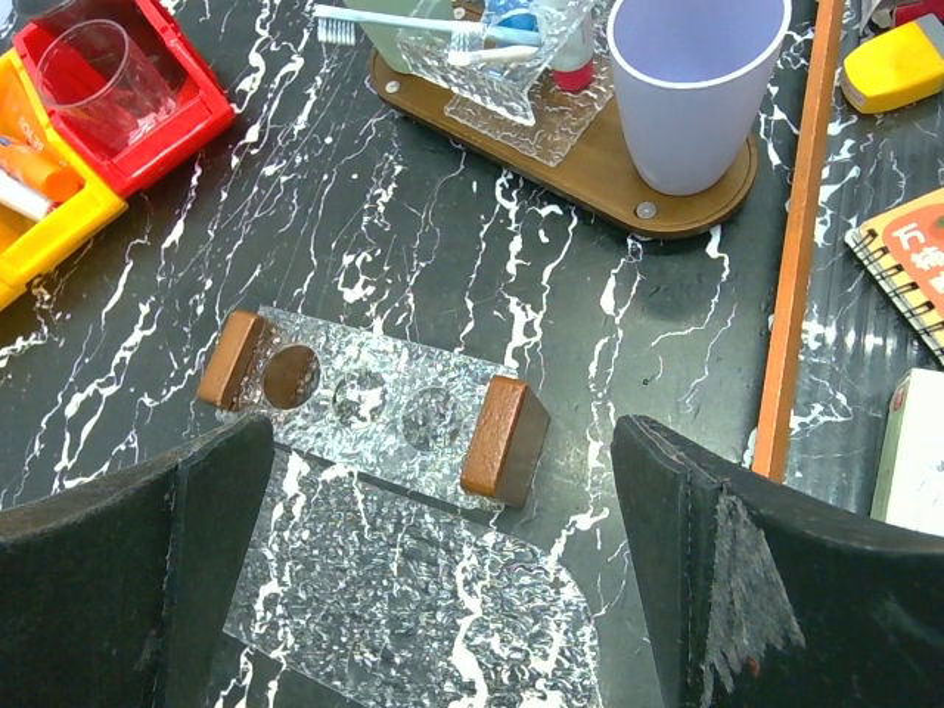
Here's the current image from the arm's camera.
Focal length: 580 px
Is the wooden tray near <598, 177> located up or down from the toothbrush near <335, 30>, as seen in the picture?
Down.
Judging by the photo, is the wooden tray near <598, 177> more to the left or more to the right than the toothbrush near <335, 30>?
Right.
